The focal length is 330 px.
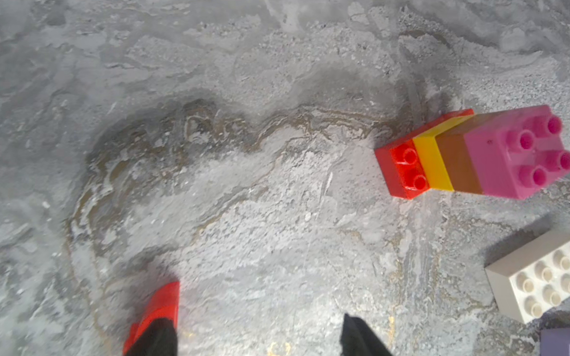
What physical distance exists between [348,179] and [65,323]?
181mm

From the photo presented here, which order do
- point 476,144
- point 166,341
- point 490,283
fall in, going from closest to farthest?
point 166,341 → point 476,144 → point 490,283

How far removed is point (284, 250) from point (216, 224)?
0.145 feet

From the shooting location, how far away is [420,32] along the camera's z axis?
0.738 ft

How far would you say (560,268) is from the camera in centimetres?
23.5

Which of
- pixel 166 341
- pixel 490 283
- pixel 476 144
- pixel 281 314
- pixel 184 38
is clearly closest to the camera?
pixel 166 341

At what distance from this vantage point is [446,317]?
0.238m

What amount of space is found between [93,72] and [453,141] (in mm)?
197

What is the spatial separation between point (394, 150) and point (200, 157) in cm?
11.6

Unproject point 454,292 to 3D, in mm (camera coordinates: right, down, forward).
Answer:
(115, 72, 239)

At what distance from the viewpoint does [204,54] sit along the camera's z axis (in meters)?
0.188

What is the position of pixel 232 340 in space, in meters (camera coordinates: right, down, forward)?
(-0.032, 0.090, 0.200)

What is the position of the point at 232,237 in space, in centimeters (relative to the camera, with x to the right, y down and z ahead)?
(-3.2, 3.3, 19.7)

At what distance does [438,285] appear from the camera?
0.235 meters

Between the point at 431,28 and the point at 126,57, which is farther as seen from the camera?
the point at 431,28

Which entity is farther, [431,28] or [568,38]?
[568,38]

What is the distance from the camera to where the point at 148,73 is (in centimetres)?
18.0

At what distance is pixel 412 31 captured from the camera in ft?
0.732

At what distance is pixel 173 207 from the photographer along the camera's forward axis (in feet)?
0.613

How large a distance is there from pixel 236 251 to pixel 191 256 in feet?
0.088

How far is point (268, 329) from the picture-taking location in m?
0.205

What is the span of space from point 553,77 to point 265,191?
232 millimetres

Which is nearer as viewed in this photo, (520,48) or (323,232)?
(323,232)
